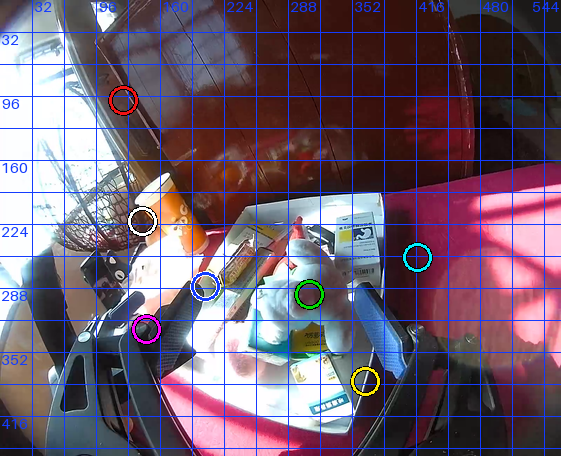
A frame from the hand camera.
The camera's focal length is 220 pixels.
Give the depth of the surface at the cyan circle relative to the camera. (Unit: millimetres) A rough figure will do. The range from the camera to the surface at the cyan circle is 232 mm.
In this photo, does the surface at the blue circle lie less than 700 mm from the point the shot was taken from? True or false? True
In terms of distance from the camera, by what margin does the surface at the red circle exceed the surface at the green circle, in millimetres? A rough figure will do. How much farther the surface at the red circle is than the surface at the green circle from the camera: 157 mm.
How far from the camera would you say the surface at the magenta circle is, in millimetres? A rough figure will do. In camera coordinates, the surface at the magenta circle has a depth of 69 mm.
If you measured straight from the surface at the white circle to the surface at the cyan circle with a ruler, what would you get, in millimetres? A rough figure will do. The surface at the white circle and the surface at the cyan circle sit about 956 mm from each other.
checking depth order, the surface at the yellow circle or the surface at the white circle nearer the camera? Looking at the surface at the yellow circle and the surface at the white circle, the camera sits closer to the surface at the yellow circle.
